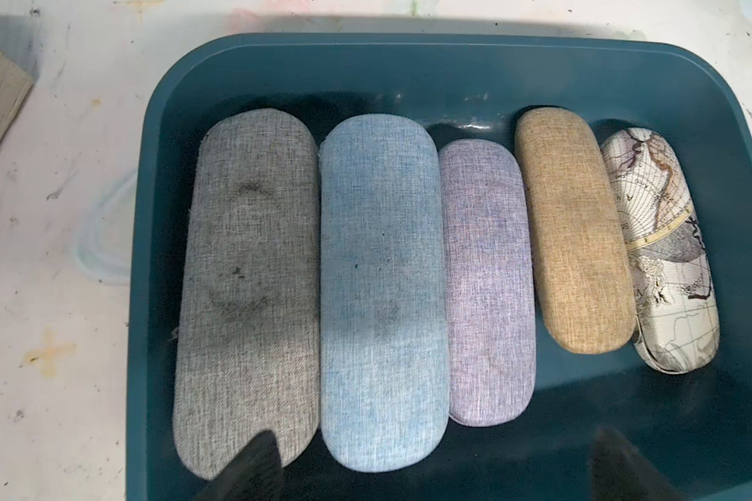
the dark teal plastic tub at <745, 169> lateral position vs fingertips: 19.5 cm right
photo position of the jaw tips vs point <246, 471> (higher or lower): higher
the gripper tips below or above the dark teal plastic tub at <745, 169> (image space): below
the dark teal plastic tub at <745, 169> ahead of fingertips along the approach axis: 17.3 cm
